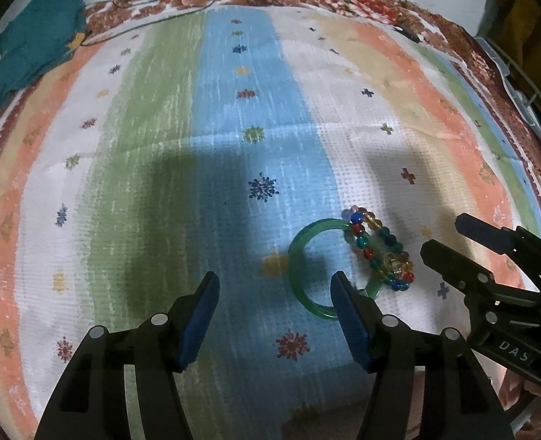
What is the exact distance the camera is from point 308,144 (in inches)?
7.51

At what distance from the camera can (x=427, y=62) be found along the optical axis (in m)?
0.340

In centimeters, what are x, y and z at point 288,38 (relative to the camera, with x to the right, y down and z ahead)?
(2.7, -28.4, 27.2)

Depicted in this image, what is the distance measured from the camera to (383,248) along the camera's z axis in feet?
0.535

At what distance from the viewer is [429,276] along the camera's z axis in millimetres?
158

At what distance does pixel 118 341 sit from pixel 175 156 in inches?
6.03

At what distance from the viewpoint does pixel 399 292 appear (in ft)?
0.499

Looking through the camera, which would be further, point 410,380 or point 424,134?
point 424,134

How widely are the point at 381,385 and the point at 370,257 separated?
0.121 metres

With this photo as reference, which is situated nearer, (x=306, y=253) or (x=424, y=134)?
(x=306, y=253)

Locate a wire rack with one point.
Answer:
(530,87)

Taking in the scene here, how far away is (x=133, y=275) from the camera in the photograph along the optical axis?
0.446 feet

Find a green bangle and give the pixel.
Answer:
[295, 272]

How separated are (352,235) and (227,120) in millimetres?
148

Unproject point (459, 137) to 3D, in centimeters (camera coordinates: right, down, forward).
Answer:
(27.9, -12.2, 23.4)

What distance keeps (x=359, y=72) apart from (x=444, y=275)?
286 millimetres

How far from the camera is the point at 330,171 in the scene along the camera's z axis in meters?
0.182

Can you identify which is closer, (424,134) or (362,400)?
(362,400)

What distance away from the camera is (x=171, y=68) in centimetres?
22.2
